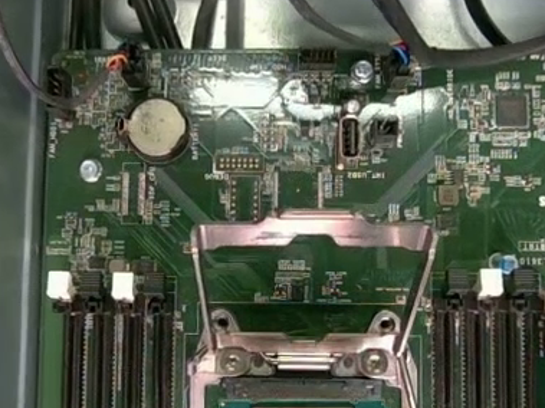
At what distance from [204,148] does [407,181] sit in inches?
2.79

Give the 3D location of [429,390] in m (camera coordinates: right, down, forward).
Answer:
(0.052, 0.062, 0.185)

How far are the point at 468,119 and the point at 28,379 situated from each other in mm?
174

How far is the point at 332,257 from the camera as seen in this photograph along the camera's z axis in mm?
194

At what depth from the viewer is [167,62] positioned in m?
0.205

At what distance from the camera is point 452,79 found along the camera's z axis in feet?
0.664

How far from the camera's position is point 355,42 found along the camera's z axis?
0.207m

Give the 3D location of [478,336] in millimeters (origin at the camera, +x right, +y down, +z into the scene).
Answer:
(68, 44, 185)

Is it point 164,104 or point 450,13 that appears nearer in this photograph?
point 164,104

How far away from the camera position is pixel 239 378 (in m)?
0.161

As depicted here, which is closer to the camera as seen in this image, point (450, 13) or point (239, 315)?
point (239, 315)

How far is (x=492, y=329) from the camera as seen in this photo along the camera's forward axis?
0.607 ft

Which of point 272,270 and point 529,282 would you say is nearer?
point 529,282

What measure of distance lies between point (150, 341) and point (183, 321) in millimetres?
13

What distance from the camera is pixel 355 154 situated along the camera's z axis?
186 mm

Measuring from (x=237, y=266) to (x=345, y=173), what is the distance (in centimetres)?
4.9

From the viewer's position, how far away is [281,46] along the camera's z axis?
0.719ft
